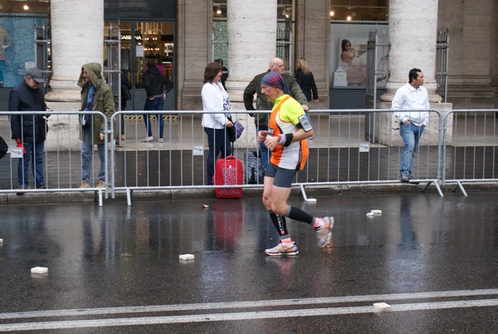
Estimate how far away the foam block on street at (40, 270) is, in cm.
779.7
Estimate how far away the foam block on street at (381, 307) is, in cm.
666.8
